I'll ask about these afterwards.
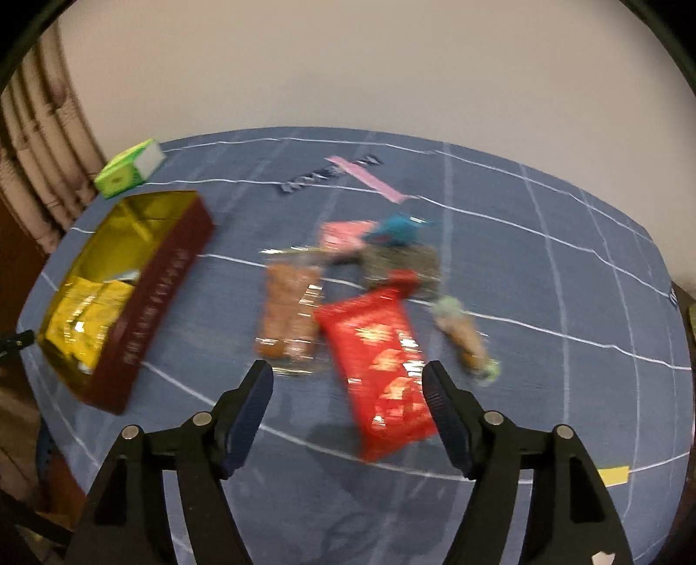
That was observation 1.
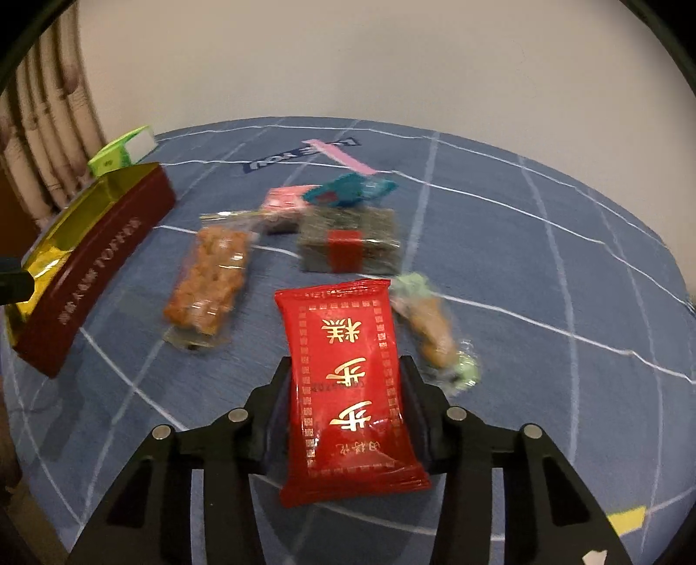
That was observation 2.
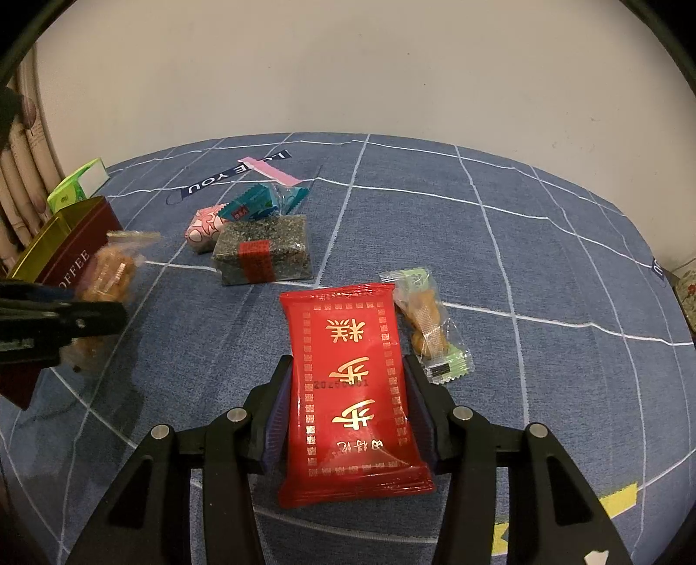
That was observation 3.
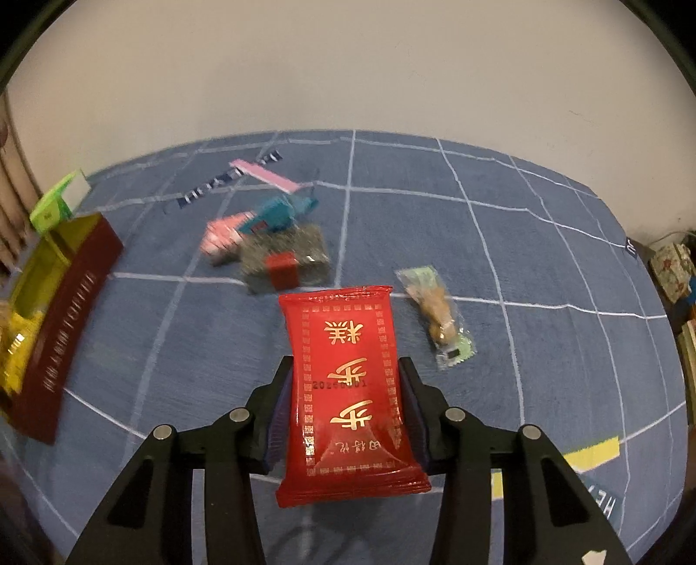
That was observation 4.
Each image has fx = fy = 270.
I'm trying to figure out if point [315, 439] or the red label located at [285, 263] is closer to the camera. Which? point [315, 439]
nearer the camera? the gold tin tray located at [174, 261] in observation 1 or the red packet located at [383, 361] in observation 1 the red packet
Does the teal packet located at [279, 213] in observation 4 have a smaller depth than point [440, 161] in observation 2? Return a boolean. true
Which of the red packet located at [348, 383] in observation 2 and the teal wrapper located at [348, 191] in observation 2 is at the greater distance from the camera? the teal wrapper
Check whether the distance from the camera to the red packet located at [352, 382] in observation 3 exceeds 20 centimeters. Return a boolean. false
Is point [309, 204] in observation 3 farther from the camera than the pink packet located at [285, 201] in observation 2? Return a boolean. true
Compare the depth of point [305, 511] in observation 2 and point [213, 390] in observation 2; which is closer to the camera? point [305, 511] in observation 2
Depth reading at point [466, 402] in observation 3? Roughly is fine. 11 centimeters
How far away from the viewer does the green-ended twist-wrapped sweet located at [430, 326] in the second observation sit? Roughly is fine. 13 centimeters
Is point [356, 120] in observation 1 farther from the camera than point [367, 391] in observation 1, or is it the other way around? point [356, 120] in observation 1
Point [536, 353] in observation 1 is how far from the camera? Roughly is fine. 17 centimeters
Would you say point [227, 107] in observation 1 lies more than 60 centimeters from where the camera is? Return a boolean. false
